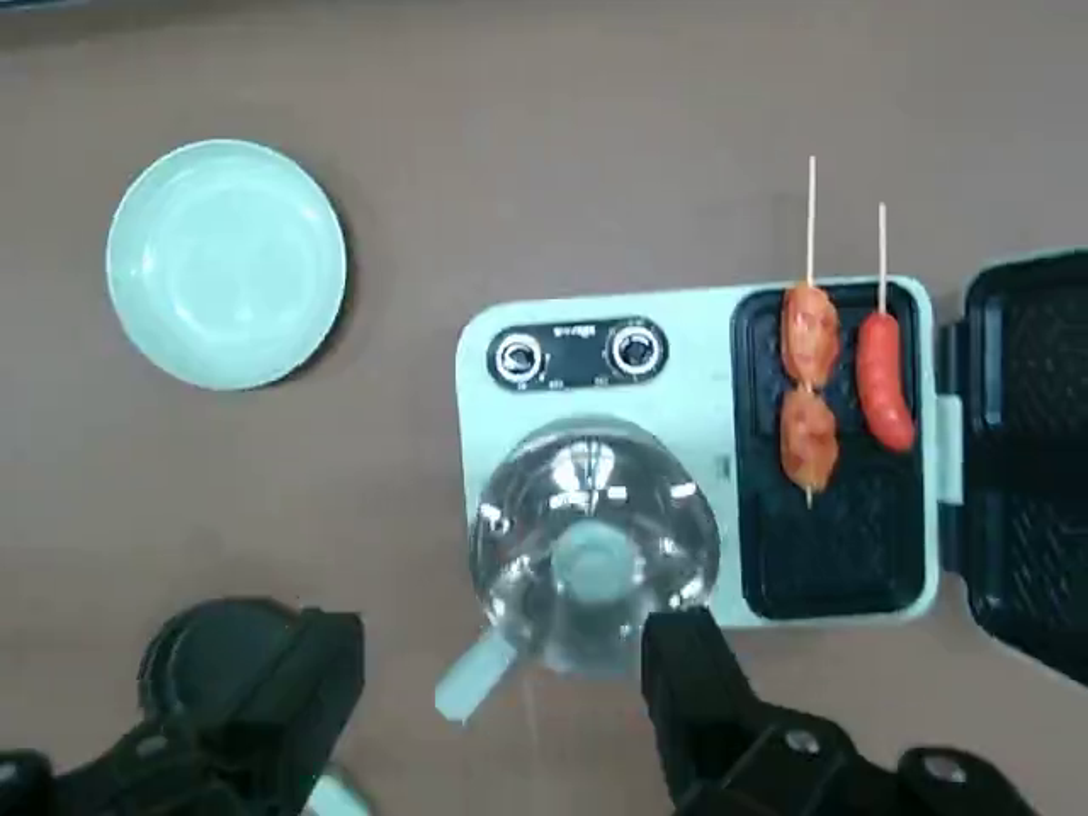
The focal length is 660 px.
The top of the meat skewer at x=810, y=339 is 0.08 meters above the table.
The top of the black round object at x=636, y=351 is 0.06 meters above the table.
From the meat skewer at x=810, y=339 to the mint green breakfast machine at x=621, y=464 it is 0.17 meters.
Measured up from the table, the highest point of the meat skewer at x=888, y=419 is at 0.07 meters.
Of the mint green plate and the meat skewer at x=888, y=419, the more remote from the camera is the mint green plate.
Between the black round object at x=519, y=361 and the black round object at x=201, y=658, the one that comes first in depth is the black round object at x=519, y=361.
